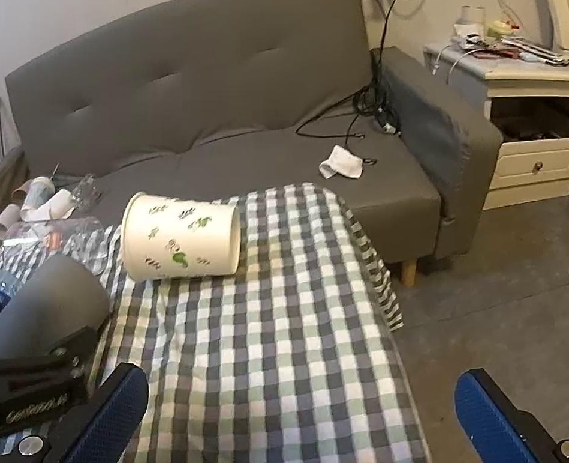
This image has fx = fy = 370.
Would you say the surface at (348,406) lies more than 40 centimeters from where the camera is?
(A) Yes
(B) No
B
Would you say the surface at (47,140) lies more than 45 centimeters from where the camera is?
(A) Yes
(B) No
A
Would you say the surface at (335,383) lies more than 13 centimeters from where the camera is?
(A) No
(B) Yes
B
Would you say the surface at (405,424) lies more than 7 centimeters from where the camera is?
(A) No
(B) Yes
B
